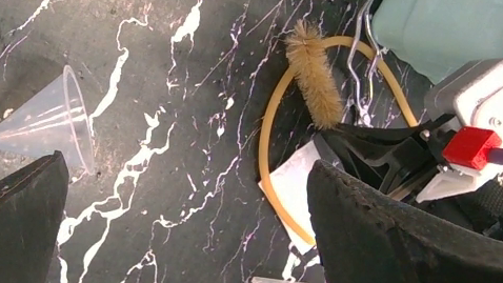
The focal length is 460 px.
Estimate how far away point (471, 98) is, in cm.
21.1
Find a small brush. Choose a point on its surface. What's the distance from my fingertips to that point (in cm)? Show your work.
Where the fingertips would meet: pixel (183, 165), depth ≈ 14.9 cm
Small brush: pixel (305, 48), depth ≈ 34.9 cm
Ahead = object depth − fingertip depth = 34.9 − 14.9 = 20.0 cm
Right of the fingertips ≈ 9.0 cm
Down from the fingertips ≈ -6.5 cm
Distance = √(ahead² + right² + down²) = √(20.0² + 9.0² + (-6.5)²) = 22.9 cm
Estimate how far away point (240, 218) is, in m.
0.377
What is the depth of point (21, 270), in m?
0.112
